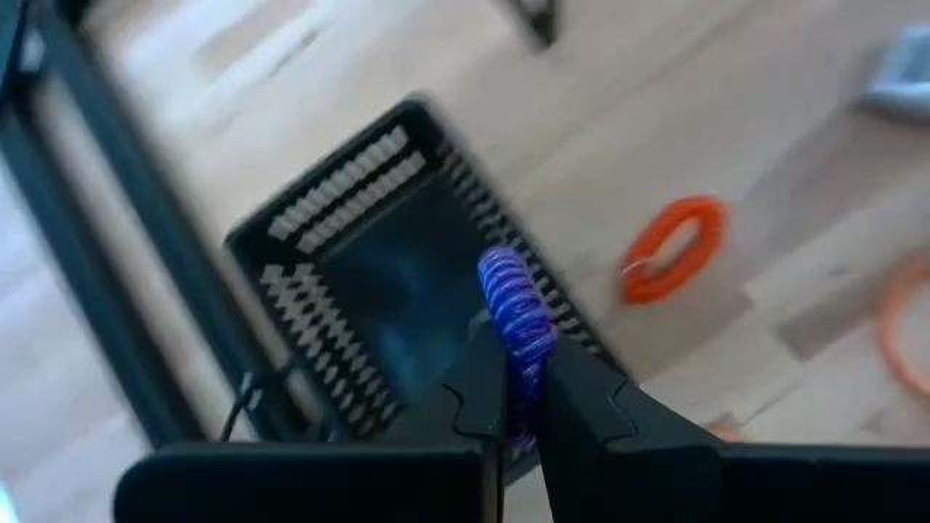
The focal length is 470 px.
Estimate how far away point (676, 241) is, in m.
0.23
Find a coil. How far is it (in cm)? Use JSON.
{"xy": [515, 346], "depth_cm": 8.9}
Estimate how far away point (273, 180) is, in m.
0.27
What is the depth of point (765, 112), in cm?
23.3
